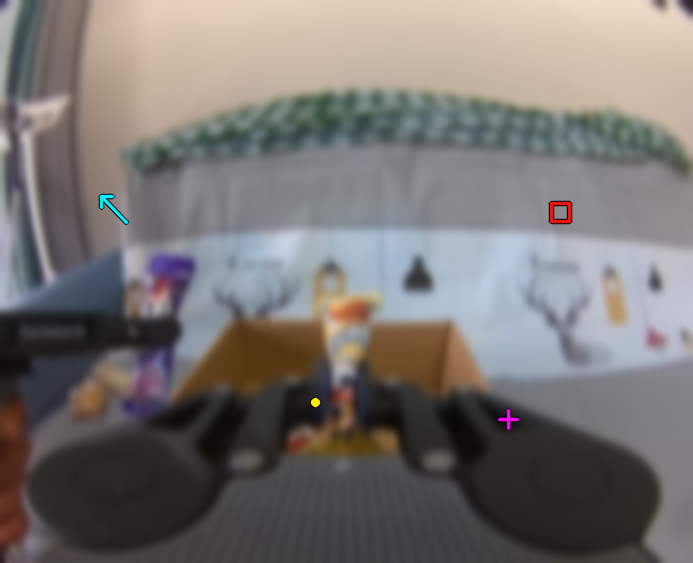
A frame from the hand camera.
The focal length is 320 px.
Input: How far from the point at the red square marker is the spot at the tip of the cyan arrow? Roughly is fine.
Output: Just about 134 centimetres.
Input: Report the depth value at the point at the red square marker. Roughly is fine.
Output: Estimated at 56 centimetres.
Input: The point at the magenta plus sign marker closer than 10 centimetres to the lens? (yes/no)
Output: Yes
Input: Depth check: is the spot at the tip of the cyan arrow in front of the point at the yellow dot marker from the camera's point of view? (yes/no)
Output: No
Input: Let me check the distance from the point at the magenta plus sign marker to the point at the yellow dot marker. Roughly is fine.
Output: Roughly 5 centimetres.
